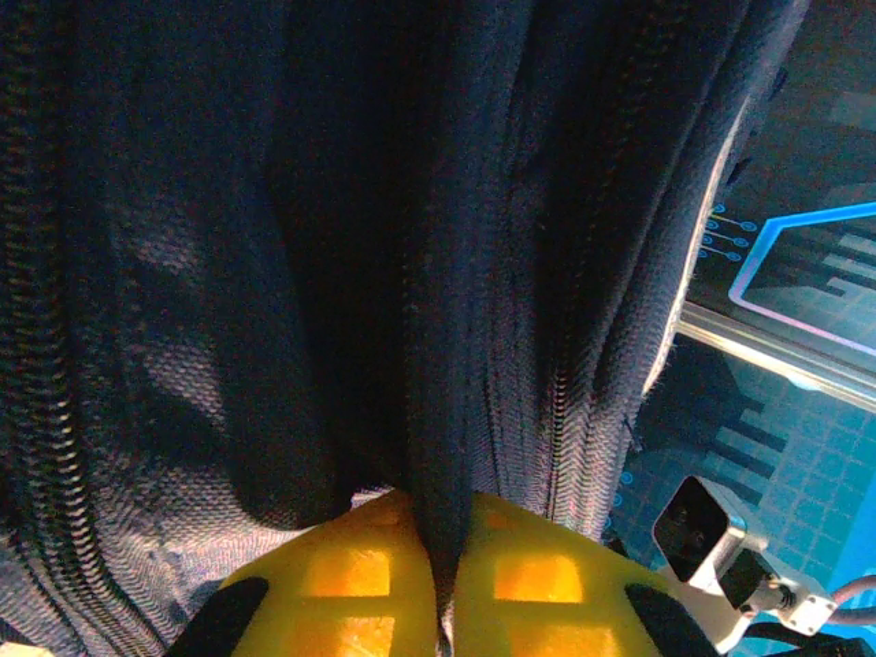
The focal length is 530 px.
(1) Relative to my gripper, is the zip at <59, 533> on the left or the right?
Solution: Left.
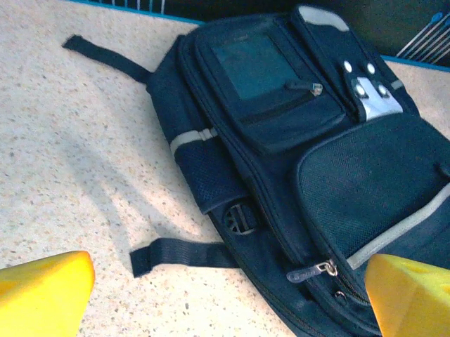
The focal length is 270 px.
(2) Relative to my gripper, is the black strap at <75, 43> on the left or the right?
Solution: Left.
